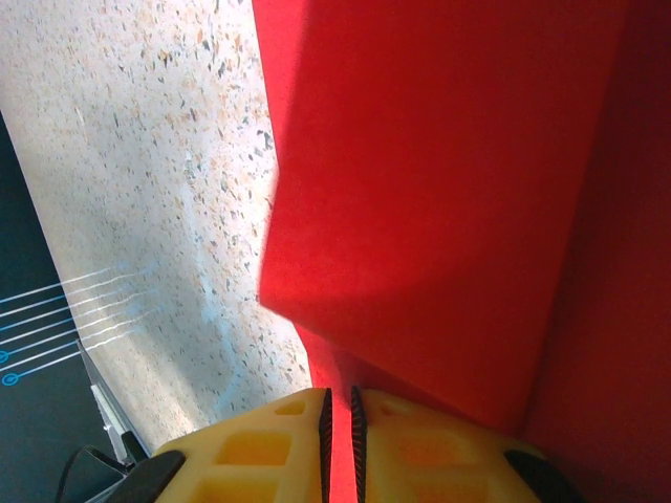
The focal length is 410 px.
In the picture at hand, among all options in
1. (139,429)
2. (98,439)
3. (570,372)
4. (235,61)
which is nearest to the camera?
(570,372)

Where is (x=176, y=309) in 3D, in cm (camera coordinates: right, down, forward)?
(-7.1, 2.4, 18.2)

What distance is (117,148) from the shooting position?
0.571 ft

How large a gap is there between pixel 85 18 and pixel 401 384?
17.6 cm

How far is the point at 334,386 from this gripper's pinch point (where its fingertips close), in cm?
0.8

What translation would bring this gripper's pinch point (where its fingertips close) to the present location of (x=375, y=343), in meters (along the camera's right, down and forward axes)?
(0.007, -0.017, -0.009)

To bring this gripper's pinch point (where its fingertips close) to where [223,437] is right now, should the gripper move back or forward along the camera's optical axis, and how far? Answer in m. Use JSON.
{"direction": "back", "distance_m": 0.026}

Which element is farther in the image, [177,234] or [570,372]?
[177,234]

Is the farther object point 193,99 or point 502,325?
point 193,99

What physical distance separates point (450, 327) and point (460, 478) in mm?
23

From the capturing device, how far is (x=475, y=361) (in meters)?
0.07

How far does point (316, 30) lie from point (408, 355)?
0.202 feet

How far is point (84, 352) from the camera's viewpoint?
56.3cm

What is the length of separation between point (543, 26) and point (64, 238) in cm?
42.7

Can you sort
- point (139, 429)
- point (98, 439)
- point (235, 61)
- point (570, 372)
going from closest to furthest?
point (570, 372) < point (235, 61) < point (139, 429) < point (98, 439)

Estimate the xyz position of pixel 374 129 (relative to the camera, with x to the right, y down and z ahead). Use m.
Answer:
(0.006, -0.021, 0.069)

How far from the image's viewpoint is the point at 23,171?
448mm

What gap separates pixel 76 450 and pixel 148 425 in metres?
0.42

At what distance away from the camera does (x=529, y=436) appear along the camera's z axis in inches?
2.56

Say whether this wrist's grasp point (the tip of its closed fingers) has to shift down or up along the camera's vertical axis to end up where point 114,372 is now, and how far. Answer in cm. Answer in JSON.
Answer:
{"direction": "down", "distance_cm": 8.0}

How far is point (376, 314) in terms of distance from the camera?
82mm

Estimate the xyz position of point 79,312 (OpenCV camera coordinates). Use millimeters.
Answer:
(-296, 66, 468)

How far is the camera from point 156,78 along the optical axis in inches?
4.91

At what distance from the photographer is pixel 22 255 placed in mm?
516

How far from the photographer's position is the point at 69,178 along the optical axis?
0.27 m

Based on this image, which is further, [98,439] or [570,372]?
[98,439]
